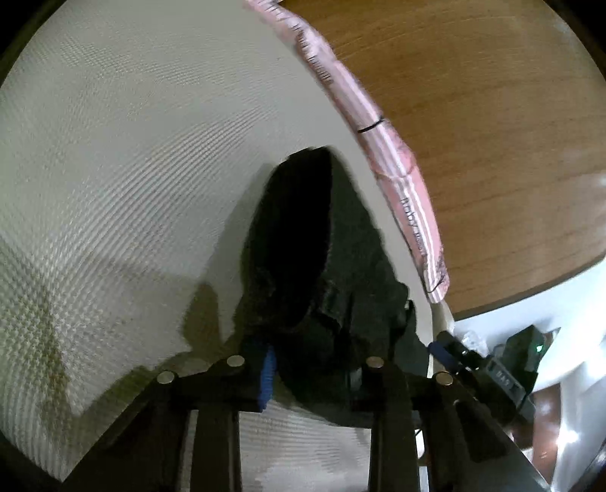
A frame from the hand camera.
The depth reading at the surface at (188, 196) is 124 mm.
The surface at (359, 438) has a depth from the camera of 205 mm.
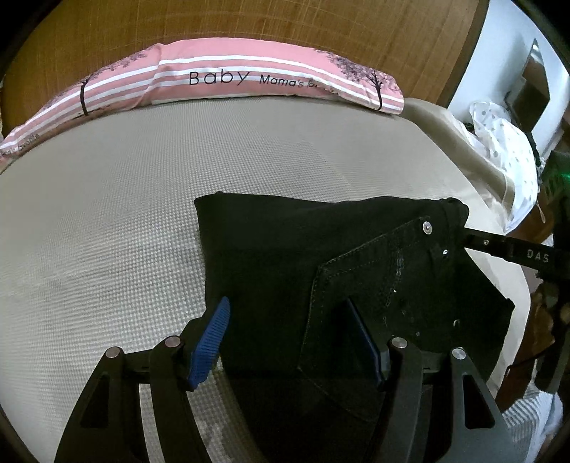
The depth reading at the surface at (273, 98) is 331 mm.
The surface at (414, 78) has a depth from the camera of 466 mm.
